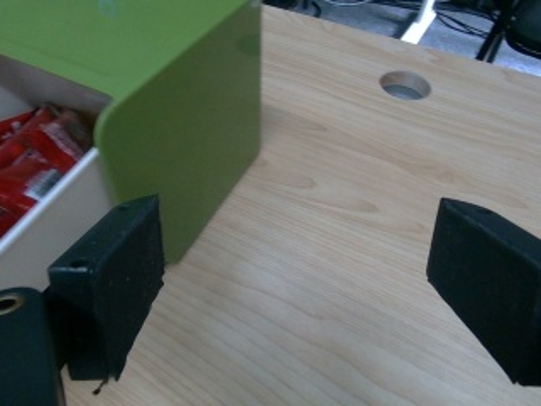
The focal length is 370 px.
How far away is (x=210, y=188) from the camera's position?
239mm

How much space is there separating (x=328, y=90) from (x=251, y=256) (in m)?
0.200

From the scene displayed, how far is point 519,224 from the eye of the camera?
267 mm

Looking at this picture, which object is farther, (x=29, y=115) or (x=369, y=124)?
(x=369, y=124)

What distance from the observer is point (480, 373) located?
0.665ft

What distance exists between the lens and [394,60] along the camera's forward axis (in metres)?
0.399

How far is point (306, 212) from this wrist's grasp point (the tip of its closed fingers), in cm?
15.6

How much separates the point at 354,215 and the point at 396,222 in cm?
3.0

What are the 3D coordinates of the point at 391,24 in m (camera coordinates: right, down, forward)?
(0.560, -0.829, 1.716)

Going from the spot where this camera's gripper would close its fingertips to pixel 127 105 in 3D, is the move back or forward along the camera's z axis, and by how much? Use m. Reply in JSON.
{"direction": "forward", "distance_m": 0.028}

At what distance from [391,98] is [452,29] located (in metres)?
1.673

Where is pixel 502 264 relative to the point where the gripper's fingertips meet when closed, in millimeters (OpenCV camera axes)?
(42, 4, -36)

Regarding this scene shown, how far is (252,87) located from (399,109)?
16.7 centimetres

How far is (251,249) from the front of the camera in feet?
0.807

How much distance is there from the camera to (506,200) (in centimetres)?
27.9

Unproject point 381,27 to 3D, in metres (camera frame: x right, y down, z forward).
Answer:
(0.508, -0.806, 1.699)

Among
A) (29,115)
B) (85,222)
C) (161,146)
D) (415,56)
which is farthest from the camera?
(415,56)

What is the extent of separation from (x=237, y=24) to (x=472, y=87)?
282 millimetres

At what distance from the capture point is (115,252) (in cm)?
7.1

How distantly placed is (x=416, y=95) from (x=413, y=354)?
0.267 metres

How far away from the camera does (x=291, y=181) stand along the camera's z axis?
28.5 centimetres

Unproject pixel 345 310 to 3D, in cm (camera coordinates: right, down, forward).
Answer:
(4.5, 6.5, 22.2)

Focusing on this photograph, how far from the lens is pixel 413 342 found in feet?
0.695

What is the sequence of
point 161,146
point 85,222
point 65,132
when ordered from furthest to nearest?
point 65,132
point 161,146
point 85,222

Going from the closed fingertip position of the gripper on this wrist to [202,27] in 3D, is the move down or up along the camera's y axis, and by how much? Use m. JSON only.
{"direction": "up", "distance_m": 0.092}

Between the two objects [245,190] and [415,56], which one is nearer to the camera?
[245,190]
